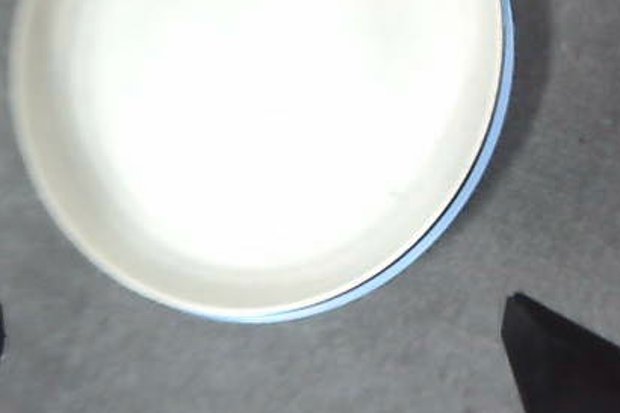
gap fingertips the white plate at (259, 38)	7.4 inches
